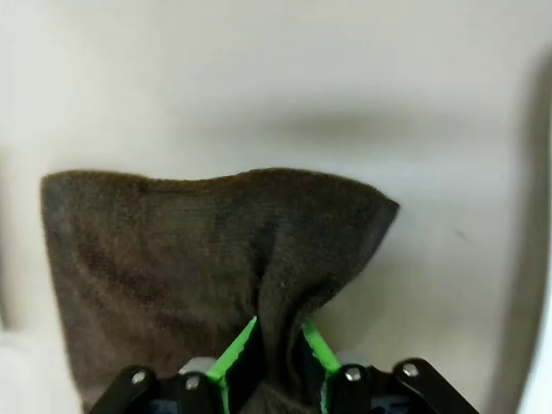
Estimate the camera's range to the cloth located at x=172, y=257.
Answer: 5.7 in
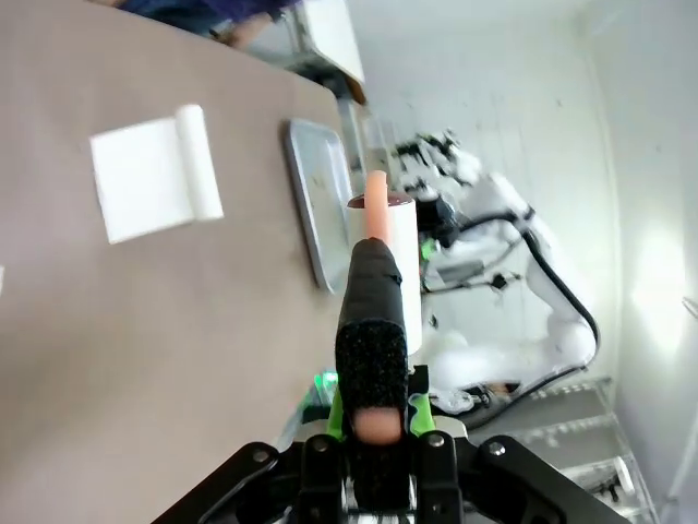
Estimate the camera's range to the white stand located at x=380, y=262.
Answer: 5.3 in
